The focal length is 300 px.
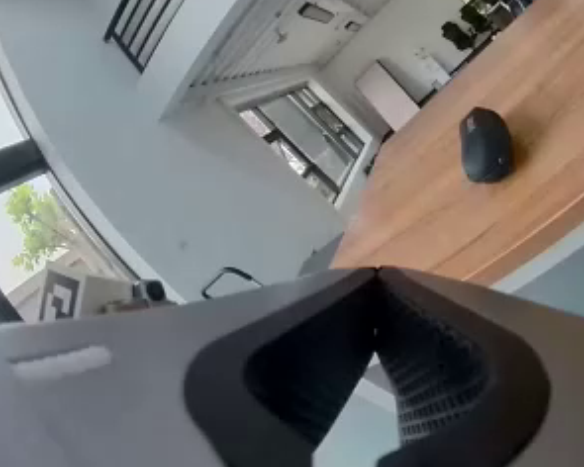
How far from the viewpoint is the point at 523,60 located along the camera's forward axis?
0.382 metres

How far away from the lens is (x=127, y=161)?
2.503 meters

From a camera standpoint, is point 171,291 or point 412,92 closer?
point 171,291

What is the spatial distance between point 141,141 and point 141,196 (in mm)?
538

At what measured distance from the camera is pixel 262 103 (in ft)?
13.342

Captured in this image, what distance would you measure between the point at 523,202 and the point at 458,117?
1.195 feet

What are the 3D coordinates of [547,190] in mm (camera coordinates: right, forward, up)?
(236, 219, 23)

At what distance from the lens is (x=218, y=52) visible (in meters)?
2.673

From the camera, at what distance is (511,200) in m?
0.260

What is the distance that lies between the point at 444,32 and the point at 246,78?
3.556m

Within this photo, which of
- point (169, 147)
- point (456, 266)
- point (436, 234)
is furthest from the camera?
point (169, 147)

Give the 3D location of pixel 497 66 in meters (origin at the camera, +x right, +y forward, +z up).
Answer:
(0.450, 0.483, 0.348)

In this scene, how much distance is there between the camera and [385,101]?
16.390 ft

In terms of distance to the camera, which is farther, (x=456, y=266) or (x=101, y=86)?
(x=101, y=86)

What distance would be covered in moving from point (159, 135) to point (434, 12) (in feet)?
15.533

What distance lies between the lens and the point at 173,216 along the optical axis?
2595 millimetres

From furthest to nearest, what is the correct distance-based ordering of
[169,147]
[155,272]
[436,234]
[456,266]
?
[169,147] > [155,272] > [436,234] > [456,266]

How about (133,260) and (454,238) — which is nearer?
(454,238)

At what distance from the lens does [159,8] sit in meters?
2.371

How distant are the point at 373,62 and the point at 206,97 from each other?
3.209 metres

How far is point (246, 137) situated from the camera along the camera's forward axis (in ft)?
11.225

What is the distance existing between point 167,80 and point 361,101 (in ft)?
12.389

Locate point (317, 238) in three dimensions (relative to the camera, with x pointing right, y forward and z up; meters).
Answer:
(0.277, 3.421, -0.059)
